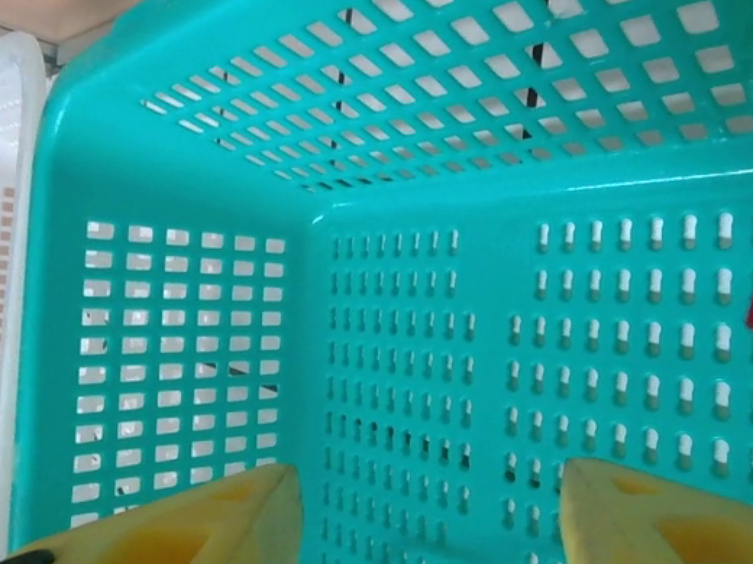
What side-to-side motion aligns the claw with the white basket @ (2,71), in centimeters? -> 19.5 cm left, approximately.
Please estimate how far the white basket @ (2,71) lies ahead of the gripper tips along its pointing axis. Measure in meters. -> About 0.209 m.
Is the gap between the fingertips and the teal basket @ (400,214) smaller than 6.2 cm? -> No
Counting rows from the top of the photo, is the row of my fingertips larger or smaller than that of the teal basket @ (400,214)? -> The row number is larger for the fingertips.
